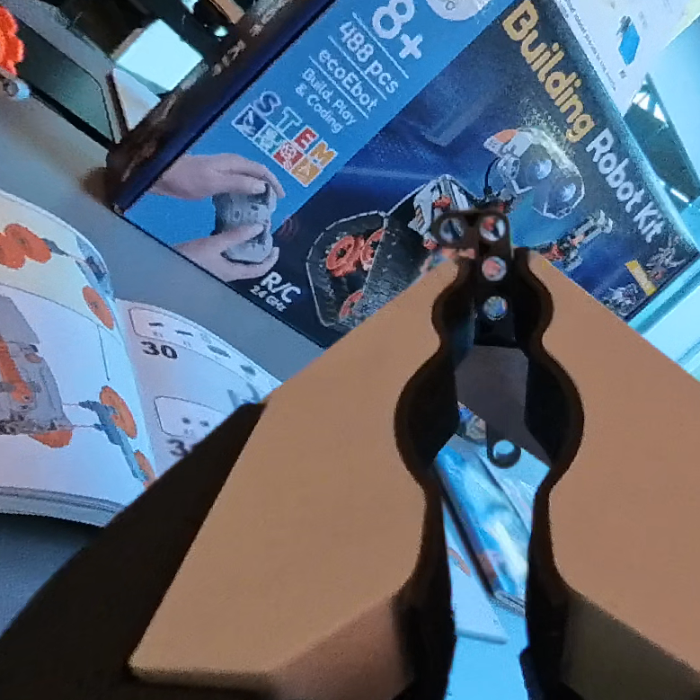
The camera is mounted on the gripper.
depth difference (the point at <632, 54> farther than the point at <435, 350>) = 0.45 m
depth difference (the point at <636, 262> farther than the point at <419, 92>) = 0.12 m
depth difference (the point at <44, 249> farther than the point at <287, 387>) = 0.14 m
depth at the point at <310, 583> = 0.08 m
the point at <44, 249> → the point at <435, 350> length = 0.18 m
